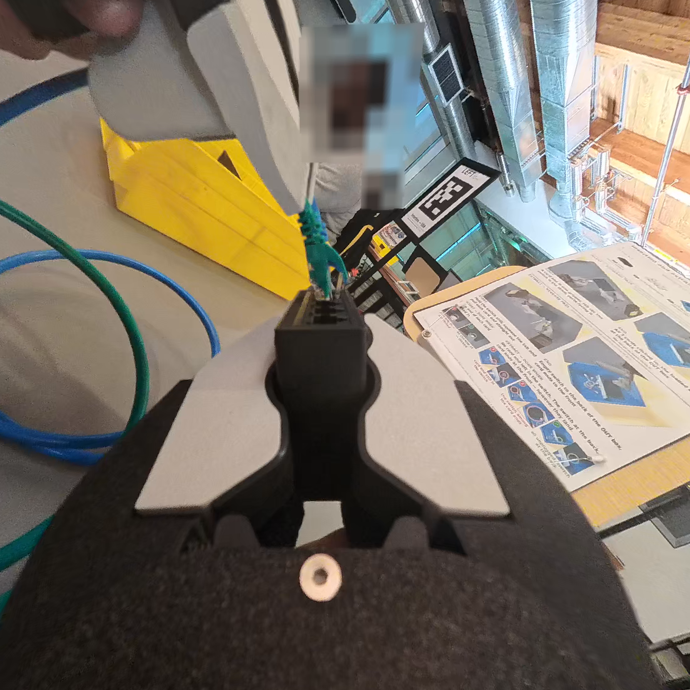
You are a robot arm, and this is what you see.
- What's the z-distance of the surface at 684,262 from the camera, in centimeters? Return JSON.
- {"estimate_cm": 427.2}
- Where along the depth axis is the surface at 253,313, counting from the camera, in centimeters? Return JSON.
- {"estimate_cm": 40.8}
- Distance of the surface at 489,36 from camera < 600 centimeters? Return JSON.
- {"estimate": true}
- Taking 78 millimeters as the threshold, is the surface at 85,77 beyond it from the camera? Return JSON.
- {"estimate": true}
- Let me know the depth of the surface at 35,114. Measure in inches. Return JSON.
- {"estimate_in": 12.2}
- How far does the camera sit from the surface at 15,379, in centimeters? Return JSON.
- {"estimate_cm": 15.4}
